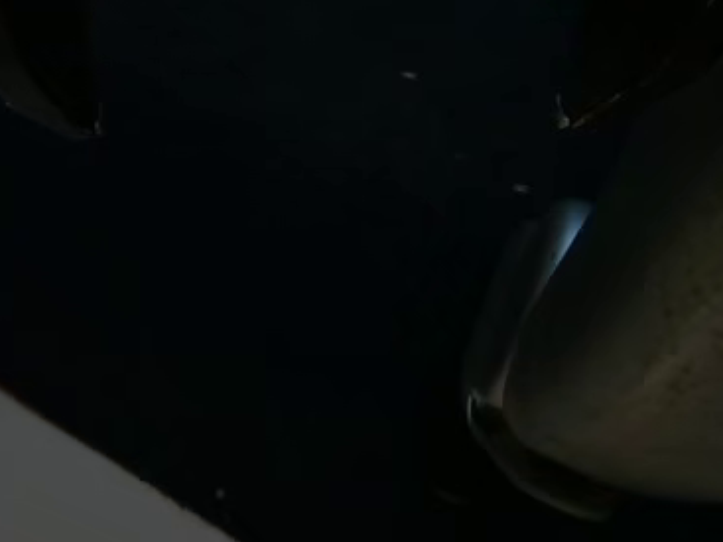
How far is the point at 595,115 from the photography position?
0.107 m

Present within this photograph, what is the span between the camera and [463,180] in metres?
0.578

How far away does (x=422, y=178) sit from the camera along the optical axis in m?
0.582

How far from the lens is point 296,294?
57.4 cm

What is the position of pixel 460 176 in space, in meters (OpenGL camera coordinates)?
(0.070, 0.070, -0.579)

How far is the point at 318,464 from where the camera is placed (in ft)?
1.802

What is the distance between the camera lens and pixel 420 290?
0.564 m

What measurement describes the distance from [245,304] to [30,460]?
0.207 meters

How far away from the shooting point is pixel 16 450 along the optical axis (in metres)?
0.584

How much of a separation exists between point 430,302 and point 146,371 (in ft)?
0.708

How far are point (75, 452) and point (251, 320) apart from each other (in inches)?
6.63

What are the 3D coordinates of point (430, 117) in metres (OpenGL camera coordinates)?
(0.051, 0.117, -0.593)

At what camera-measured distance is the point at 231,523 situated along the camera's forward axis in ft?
1.803

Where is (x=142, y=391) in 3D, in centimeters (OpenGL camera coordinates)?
(-16.4, -9.0, -57.2)

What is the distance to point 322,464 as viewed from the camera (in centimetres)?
54.9

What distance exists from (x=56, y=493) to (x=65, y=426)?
0.050 m
